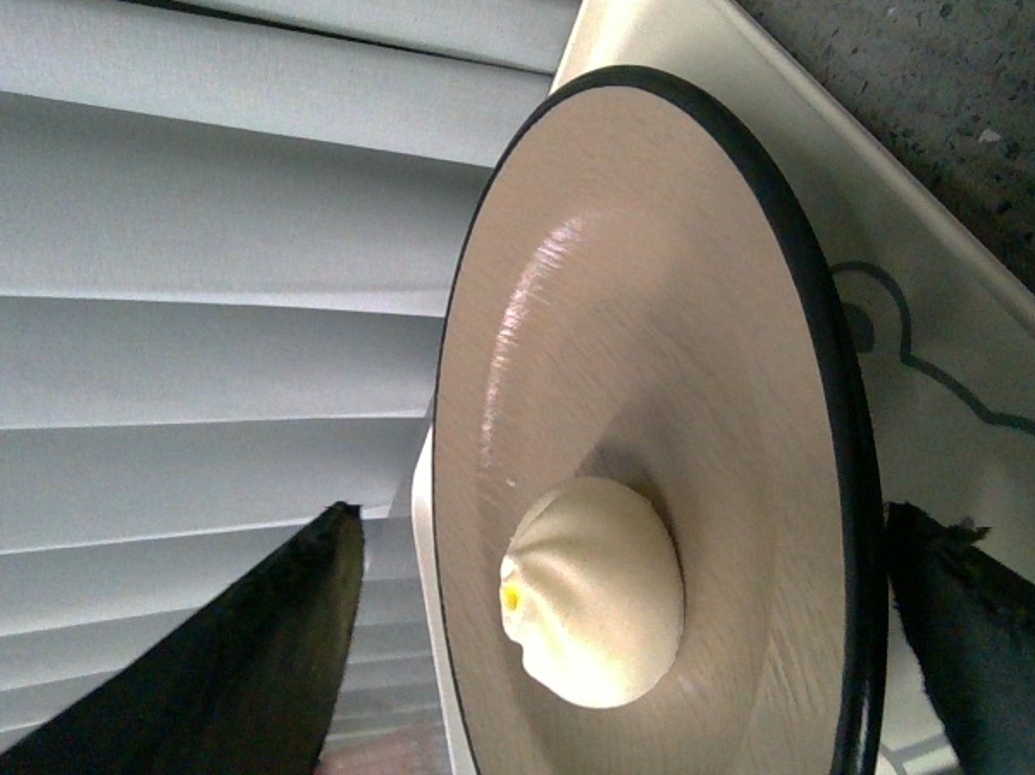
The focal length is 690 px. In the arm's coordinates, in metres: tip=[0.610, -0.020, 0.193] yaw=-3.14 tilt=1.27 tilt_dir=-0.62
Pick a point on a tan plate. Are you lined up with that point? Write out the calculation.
Tan plate: pixel (689, 293)
Going straight down, the gripper lands at: (956, 506)
Offset right in the picture ≈ -0.049 m
Offset up in the picture ≈ 0.045 m
Picture right, in the arm's axes = (cos(yaw), sin(yaw)) = (cos(-3.14), sin(-3.14)) = (-1.000, -0.002)
Picture up, in the arm's axes = (-sin(yaw), cos(yaw)) = (0.002, -1.000)
Move = offset right · picture right + offset up · picture up = -0.049 · (-1.000, -0.002) + 0.045 · (0.002, -1.000) = (0.049, -0.045) m
New position = tip + move = (0.610, -0.020) + (0.049, -0.045) = (0.659, -0.065) m
Distance to move = √(0.049² + (-0.045)²) = 0.067 m
Lined up (within 0.02 m)? 0.067 ≥ 0.02, so no
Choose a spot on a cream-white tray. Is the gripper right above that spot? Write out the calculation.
Cream-white tray: pixel (965, 364)
Going straight down, the gripper lands at: (956, 506)
Offset right in the picture ≈ 0.003 m
Offset up in the picture ≈ 0.026 m
Picture right, in the arm's axes = (cos(yaw), sin(yaw)) = (cos(-3.14), sin(-3.14)) = (-1.000, -0.002)
Picture up, in the arm's axes = (-sin(yaw), cos(yaw)) = (0.002, -1.000)
Move = offset right · picture right + offset up · picture up = 0.003 · (-1.000, -0.002) + 0.026 · (0.002, -1.000) = (-0.003, -0.026) m
New position = tip + move = (0.610, -0.020) + (-0.003, -0.026) = (0.607, -0.046) m
Distance to move = √((-0.003)² + (-0.026)²) = 0.026 m
Lined up (within 0.02 m)? 0.026 ≥ 0.02, so no
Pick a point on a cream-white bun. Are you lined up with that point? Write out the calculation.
Cream-white bun: pixel (594, 591)
Going straight down, the gripper lands at: (956, 506)
Offset right in the picture ≈ -0.057 m
Offset up in the picture ≈ -0.026 m
Picture right, in the arm's axes = (cos(yaw), sin(yaw)) = (cos(-3.14), sin(-3.14)) = (-1.000, -0.002)
Picture up, in the arm's axes = (-sin(yaw), cos(yaw)) = (0.002, -1.000)
Move = offset right · picture right + offset up · picture up = -0.057 · (-1.000, -0.002) + (-0.026) · (0.002, -1.000) = (0.057, 0.026) m
New position = tip + move = (0.610, -0.020) + (0.057, 0.026) = (0.667, 0.006) m
Distance to move = √(0.057² + 0.026²) = 0.063 m
Lined up (within 0.02 m)? 0.063 ≥ 0.02, so no
